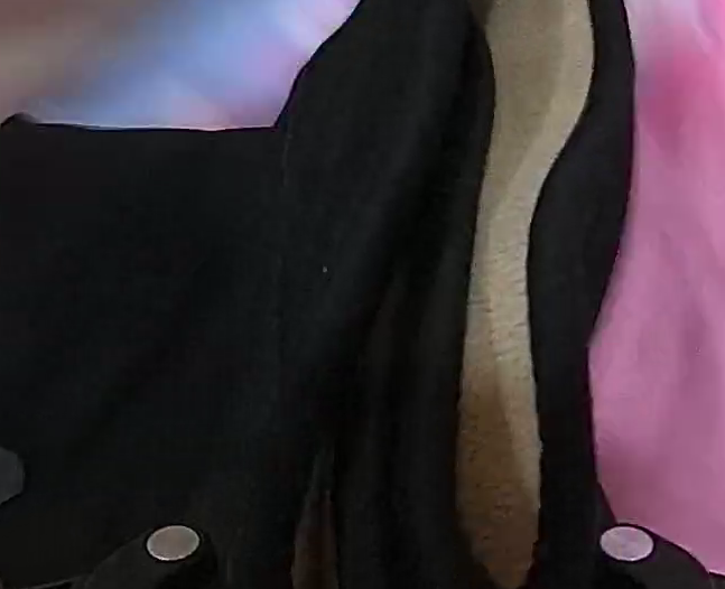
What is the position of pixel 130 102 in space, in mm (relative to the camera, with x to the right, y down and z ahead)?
(-177, -142, 486)

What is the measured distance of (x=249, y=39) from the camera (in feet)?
1.255

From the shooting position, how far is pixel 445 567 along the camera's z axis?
0.081 meters

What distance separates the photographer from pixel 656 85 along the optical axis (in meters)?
0.196

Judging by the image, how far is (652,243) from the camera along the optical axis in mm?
186

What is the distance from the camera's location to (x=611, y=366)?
18.5 centimetres

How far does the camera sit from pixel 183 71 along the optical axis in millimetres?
435

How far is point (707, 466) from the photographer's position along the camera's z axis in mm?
157

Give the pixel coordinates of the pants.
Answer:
[137,312]

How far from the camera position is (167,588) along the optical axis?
2.89 inches

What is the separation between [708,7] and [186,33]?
329 millimetres

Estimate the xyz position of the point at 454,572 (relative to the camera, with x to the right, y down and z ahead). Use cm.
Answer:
(1.1, 3.5, 8.0)
